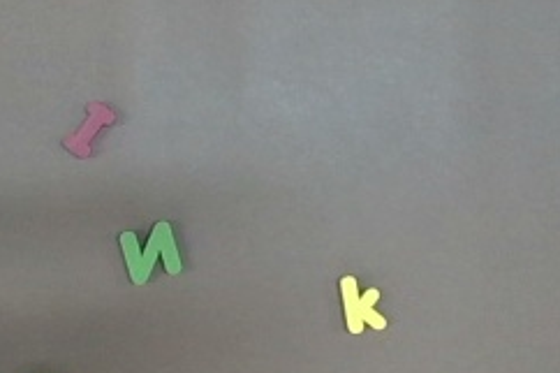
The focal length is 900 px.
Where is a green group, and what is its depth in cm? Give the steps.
Position in the image: (156, 256)
Edge pixels: (122, 261), (176, 246)
Span in the image = sqrt((176 - 122)^2 + (261 - 246)^2) = 56 px
Real span ≈ 3.2 cm
Distance from the camera = focal length * real span / span in the image = 900 * 3.2 / 56 = 51.4 cm
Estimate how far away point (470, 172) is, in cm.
52.6
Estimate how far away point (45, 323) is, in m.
0.513
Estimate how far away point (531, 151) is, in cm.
52.8
